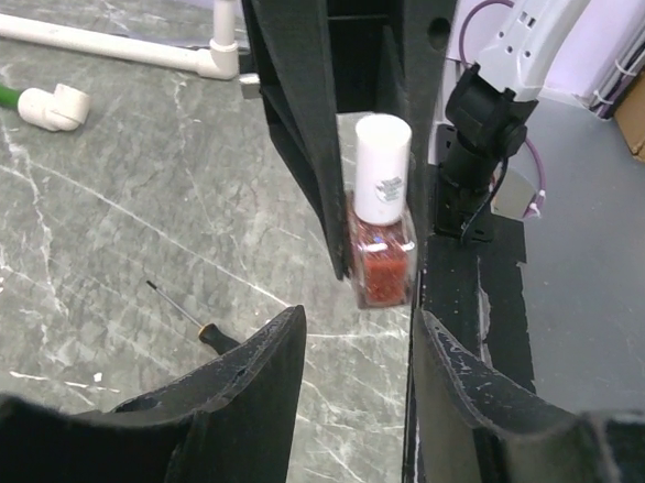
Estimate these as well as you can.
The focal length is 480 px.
**How far off is the bottle located at (378, 211) from whoever took this picture?**
roughly 148 mm

**How wide should I open the fingers to get around the bottle located at (378, 211)?**
roughly 19 mm

**Find the true width of the white cap located at (384, 133).**
roughly 15 mm

